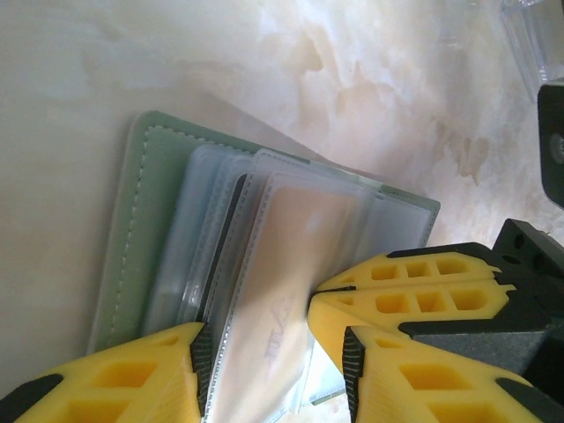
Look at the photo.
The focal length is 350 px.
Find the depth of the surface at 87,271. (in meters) 0.082 m
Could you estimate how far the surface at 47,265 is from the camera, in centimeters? 7.6 cm
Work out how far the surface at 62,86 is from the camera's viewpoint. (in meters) 0.068 m
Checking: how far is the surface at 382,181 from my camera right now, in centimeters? 15.0 cm
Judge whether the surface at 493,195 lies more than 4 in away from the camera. yes
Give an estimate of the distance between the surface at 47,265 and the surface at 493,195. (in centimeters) 26.9 cm
